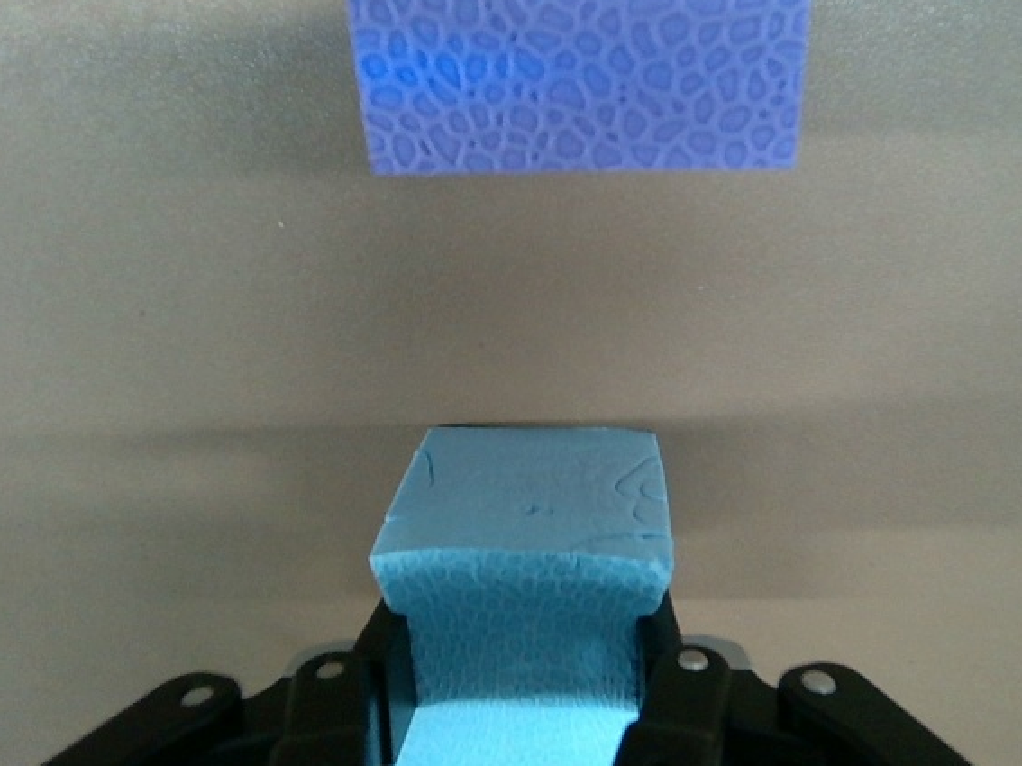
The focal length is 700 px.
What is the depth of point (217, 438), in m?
0.192
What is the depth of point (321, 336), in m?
0.176
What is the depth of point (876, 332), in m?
0.165
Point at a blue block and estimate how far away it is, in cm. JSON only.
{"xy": [529, 586], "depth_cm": 13.6}
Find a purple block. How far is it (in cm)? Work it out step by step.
Position in the image: (579, 36)
Endpoints: (352, 46), (806, 46)
Span in the image = 806 - 352 = 454 px
Physical span ~ 6.0 cm
Distance from the camera = focal length * physical span / span in the image = 700 * 6.0 / 454 = 9.3 cm
